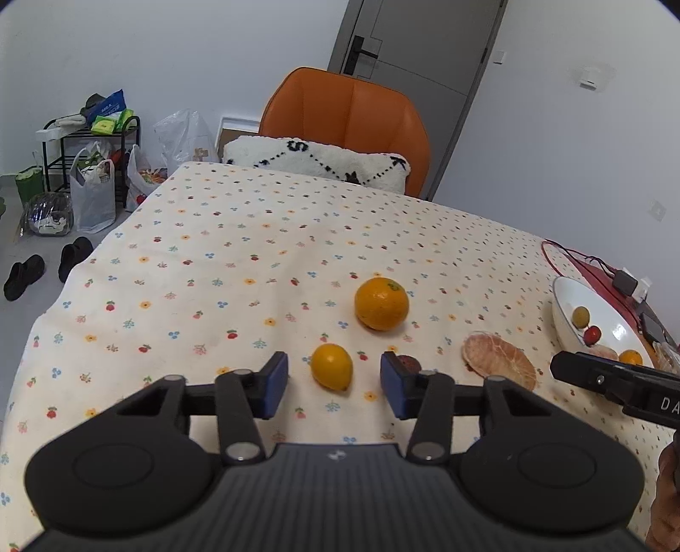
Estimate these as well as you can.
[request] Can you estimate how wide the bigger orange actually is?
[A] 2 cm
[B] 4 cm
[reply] [B]
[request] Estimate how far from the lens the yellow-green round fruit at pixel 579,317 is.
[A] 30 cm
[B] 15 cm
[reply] [A]
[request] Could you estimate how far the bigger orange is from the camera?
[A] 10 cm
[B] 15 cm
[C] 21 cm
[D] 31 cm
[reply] [C]
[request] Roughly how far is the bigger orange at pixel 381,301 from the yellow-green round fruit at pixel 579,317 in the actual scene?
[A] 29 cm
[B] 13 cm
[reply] [A]
